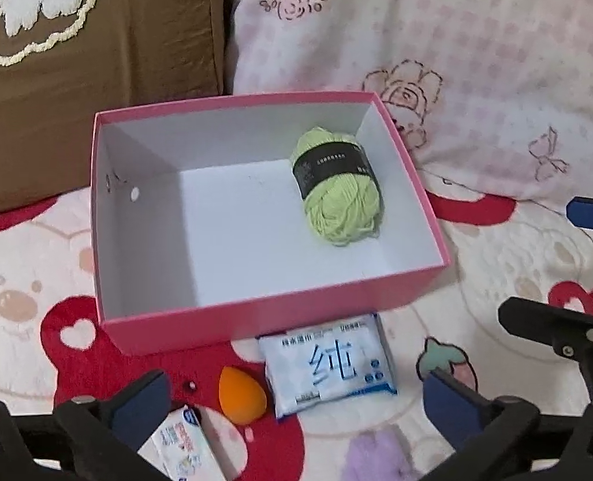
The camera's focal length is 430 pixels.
> Is the spot at (480, 48) more distant from the camera than 32 centimetres?
yep
> How far back from the lens is the spot at (78, 451)?
About 7.0 centimetres from the camera.
> Along the viewing direction, how far away is the spot at (481, 474)?
The depth is 6.3 centimetres.
